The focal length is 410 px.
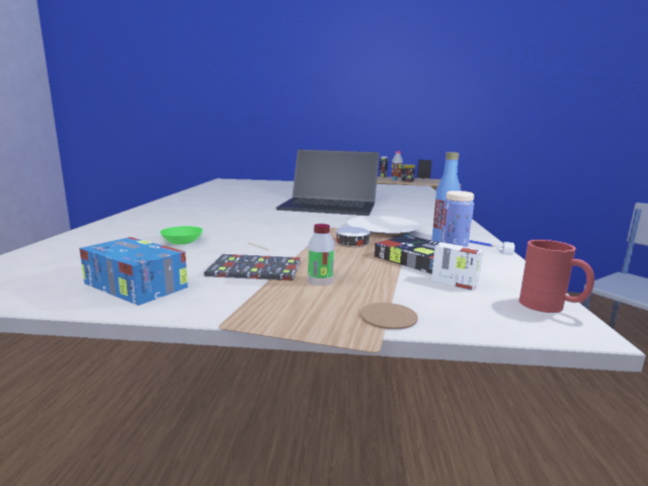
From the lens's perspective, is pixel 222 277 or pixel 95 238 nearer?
pixel 222 277

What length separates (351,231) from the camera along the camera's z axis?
1021 mm

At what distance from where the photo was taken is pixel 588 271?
2.071ft

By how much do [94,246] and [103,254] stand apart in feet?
0.20

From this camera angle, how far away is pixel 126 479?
1422 millimetres

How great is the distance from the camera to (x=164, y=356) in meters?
2.18

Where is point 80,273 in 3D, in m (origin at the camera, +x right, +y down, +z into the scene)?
(-0.471, 0.060, 0.791)

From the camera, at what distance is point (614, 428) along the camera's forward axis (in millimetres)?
1725

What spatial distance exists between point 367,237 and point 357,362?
1.32m

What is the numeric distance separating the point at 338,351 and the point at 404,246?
0.38 meters

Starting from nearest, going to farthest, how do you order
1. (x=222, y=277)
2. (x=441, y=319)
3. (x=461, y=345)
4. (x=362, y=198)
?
(x=461, y=345) → (x=441, y=319) → (x=222, y=277) → (x=362, y=198)

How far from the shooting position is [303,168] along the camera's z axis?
165.8cm

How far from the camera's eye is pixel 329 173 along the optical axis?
5.366 feet

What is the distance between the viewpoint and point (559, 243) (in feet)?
2.27

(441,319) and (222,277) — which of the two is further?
(222,277)

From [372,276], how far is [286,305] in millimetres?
213

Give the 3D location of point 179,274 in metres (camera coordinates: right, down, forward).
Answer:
(-0.252, 0.056, 0.716)
